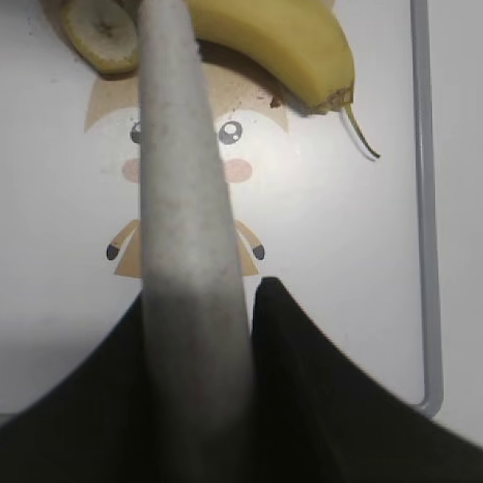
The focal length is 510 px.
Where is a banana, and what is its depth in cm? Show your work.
Location: (100, 29)
Edge pixels: (80, 54), (124, 10)
Size in pixels = √((124 - 80)² + (54 - 10)²) = 62 px
Actual size ≈ 2.6 cm
Depth = focal length × actual size / size in pixels = 510 × 2.6 / 62 = 21.4 cm
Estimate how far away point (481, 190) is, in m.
0.232
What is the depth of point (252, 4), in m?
0.199
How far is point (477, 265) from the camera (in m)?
0.230
